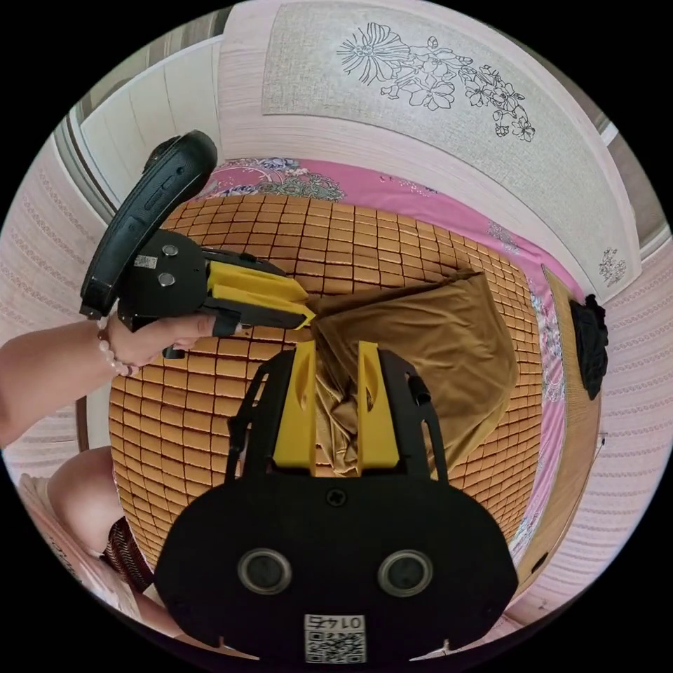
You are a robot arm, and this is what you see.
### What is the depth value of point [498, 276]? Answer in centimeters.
It's about 32.1 cm away.

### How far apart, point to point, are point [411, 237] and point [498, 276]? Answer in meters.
About 0.220 m.

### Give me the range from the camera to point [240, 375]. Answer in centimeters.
Maybe 20.6 cm.

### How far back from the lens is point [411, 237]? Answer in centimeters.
Point [411, 237] sits about 29.5 cm away.

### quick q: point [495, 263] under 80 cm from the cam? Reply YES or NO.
YES.

